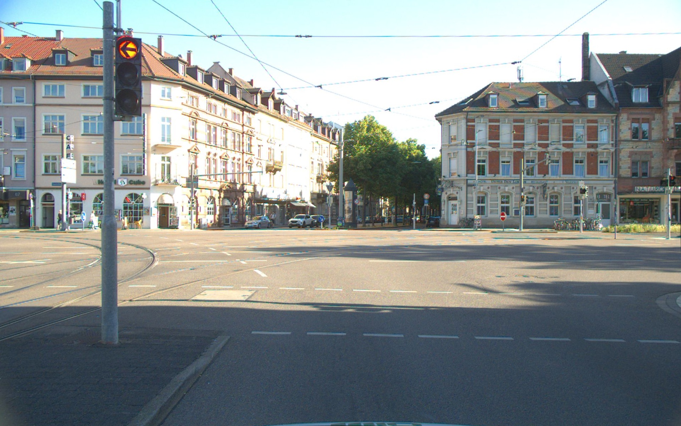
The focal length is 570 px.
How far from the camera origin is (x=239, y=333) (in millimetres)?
6894

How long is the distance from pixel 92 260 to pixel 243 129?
191 ft

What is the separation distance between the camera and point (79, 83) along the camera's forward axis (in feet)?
187

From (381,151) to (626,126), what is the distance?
26540 millimetres

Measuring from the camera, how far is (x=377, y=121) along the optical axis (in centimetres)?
7137

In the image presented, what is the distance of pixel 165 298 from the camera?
30.8 ft

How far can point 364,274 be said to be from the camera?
43.3ft

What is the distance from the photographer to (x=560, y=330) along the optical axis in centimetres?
751

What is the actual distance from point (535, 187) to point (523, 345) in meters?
54.2

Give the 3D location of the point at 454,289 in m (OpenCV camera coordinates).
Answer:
(2.09, 1.47, 11.08)

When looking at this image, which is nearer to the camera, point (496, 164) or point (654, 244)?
point (654, 244)

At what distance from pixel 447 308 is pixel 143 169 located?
174 feet

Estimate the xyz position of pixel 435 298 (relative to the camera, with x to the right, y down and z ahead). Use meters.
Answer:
(1.55, 1.47, 9.89)

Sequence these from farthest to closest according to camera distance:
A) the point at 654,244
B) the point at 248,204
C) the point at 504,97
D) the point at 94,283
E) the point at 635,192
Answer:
the point at 248,204
the point at 504,97
the point at 635,192
the point at 654,244
the point at 94,283

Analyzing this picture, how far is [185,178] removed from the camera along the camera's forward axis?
59.7 metres

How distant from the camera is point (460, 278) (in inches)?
507

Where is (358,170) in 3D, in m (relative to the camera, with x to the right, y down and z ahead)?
(1.42, -4.36, 67.63)

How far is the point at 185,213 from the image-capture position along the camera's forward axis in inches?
2348

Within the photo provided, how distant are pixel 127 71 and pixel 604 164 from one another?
60.2m

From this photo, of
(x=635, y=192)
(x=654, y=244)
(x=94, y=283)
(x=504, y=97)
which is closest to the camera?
(x=94, y=283)

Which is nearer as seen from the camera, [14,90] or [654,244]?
[654,244]

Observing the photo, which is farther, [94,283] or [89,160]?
[89,160]

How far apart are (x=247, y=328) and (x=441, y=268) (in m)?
8.37
